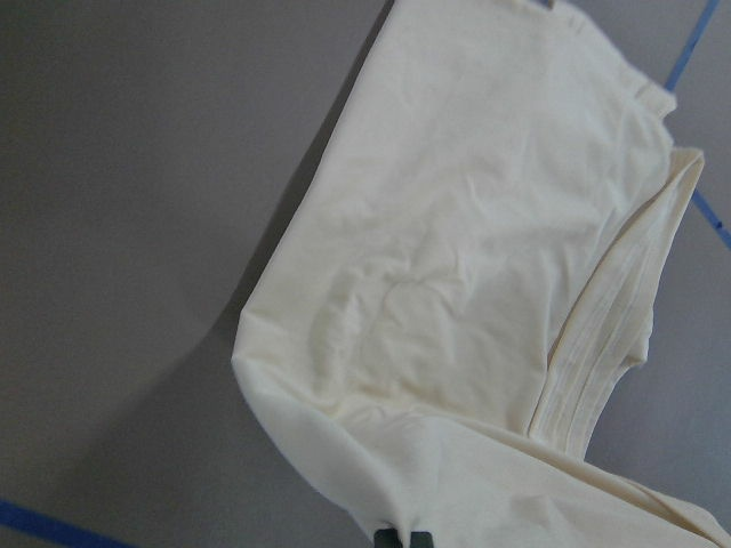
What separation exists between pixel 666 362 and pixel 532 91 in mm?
256

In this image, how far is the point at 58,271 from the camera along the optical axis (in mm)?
239

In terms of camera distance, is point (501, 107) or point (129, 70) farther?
point (501, 107)

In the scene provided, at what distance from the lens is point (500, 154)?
0.33 metres

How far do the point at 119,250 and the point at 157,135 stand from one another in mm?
57

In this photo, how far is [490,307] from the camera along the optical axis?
13.55 inches

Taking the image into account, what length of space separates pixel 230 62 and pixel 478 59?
0.15 m

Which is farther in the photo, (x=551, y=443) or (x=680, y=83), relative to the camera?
(x=680, y=83)

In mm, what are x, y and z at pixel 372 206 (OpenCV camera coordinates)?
(4, -40, 299)

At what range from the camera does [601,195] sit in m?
0.38

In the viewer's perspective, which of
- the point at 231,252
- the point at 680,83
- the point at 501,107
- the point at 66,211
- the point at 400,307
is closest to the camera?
the point at 66,211

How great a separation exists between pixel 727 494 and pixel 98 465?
553 millimetres

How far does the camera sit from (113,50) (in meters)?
0.24

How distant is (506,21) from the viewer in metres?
0.32

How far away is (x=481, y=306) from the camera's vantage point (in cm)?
34.0

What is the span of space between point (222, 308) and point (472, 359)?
0.16 metres

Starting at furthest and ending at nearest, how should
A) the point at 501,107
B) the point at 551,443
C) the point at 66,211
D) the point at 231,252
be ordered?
the point at 551,443, the point at 501,107, the point at 231,252, the point at 66,211

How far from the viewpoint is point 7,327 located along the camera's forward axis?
23.3 cm

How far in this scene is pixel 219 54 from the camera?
25.8 centimetres

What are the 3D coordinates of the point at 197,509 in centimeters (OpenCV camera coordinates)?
(-8.9, 12.2, 27.8)

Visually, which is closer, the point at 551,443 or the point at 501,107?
the point at 501,107

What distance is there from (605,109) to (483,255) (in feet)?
0.48

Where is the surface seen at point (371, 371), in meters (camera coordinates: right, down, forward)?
(0.003, 0.055, 0.306)
